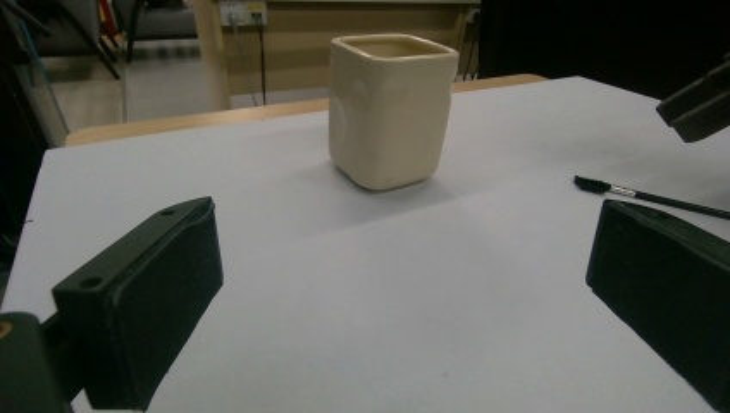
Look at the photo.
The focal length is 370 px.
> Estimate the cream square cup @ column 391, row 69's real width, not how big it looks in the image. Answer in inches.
About 3.8 inches.
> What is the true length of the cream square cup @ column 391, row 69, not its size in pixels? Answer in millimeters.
It's about 134 millimeters long.
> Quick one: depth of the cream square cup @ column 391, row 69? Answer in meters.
About 0.248 meters.
